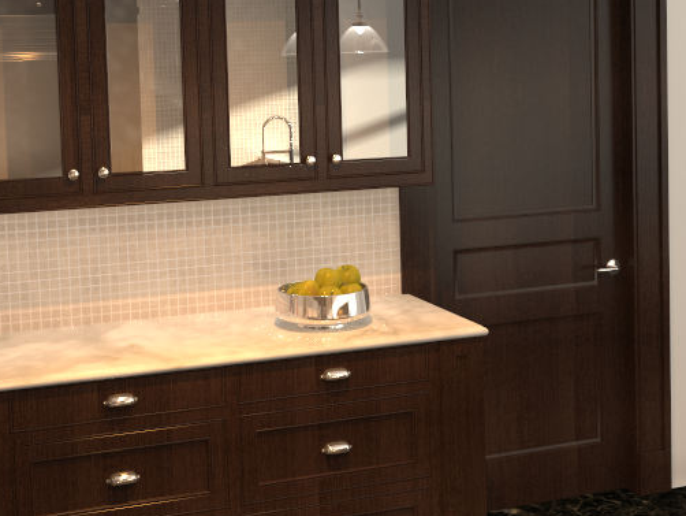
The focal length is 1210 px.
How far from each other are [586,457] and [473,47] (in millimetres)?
1721

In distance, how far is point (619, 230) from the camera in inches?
193

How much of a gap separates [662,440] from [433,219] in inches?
54.2

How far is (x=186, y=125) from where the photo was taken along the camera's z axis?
12.5ft

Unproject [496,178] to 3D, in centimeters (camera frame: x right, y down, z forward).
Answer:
(60, -31, 468)

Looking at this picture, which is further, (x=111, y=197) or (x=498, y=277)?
(x=498, y=277)

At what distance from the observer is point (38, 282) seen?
4.03 m

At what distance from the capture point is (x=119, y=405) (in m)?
3.54

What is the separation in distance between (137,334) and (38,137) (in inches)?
28.5

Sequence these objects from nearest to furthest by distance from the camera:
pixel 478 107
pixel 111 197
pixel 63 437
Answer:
pixel 63 437 → pixel 111 197 → pixel 478 107

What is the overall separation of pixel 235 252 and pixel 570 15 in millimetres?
1638

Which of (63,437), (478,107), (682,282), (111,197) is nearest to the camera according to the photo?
(63,437)

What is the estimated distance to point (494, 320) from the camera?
4747 mm

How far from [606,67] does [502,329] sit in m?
1.11

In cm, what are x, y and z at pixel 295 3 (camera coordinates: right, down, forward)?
(-15, -83, 389)

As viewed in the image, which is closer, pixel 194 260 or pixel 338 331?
pixel 338 331

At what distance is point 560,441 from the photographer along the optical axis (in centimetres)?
495

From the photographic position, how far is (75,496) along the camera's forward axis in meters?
3.57

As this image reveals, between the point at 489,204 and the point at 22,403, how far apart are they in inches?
79.3

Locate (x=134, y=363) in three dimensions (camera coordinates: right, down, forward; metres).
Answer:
(-0.61, 0.31, 3.57)

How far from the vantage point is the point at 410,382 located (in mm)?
3891

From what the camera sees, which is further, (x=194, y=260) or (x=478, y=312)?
(x=478, y=312)

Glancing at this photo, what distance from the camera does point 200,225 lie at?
4.19 metres
